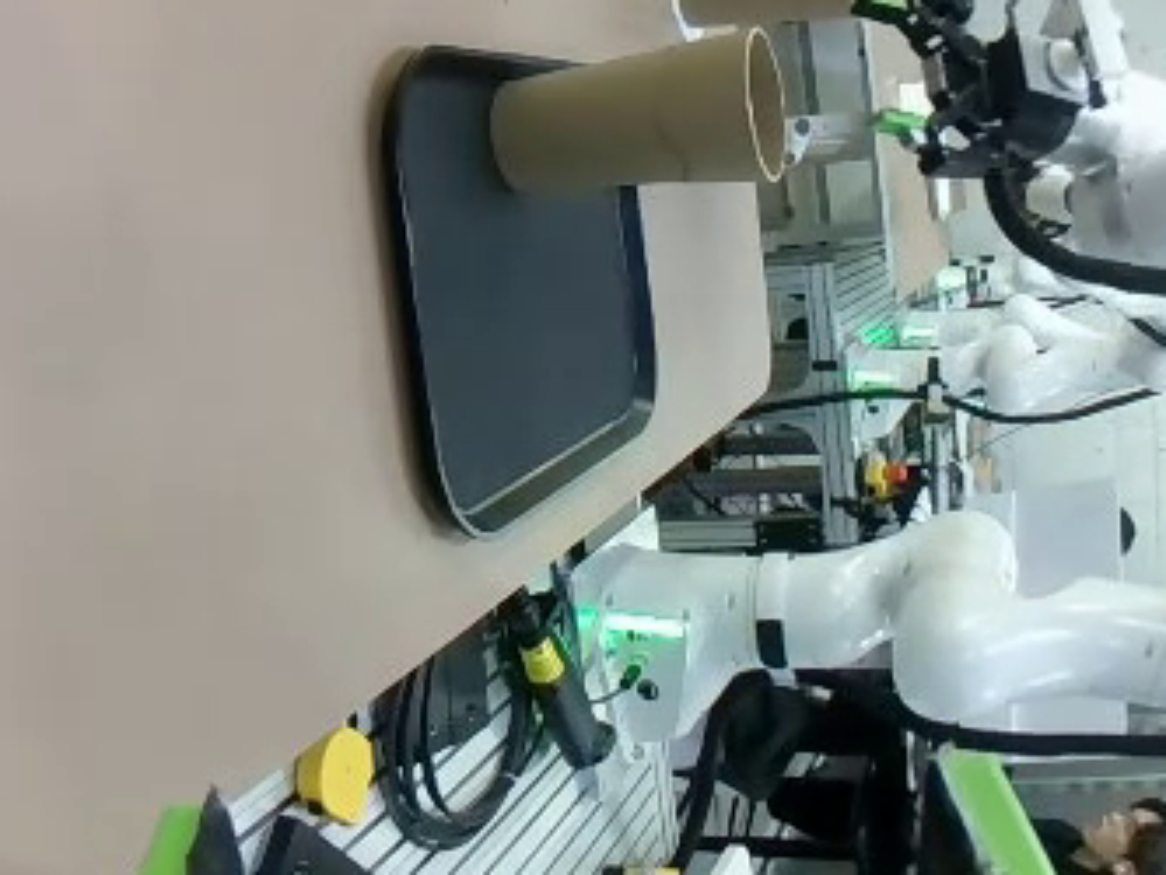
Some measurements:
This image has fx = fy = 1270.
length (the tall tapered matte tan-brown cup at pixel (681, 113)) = 16.8 cm
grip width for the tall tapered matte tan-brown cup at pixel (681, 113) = 6.8 cm
